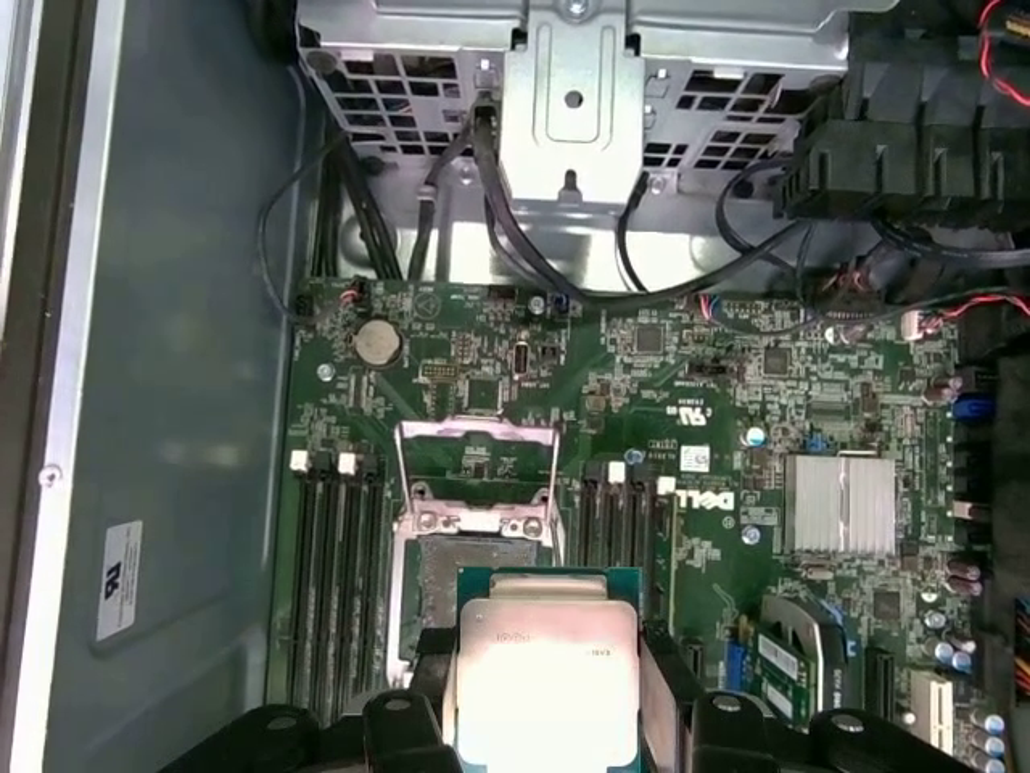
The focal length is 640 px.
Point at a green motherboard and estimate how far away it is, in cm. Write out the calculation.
Pixel: (692, 425)
Endpoints: (280, 498), (950, 523)
Size in pixels = √((950 − 280)² + (523 − 498)²) = 670 px
Real size ≈ 30.0 cm
Distance = focal length × real size ÷ size in pixels = 640 × 30.0 ÷ 670 = 28.7 cm
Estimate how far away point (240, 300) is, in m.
0.242
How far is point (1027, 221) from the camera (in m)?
0.234
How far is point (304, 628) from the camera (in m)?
0.279
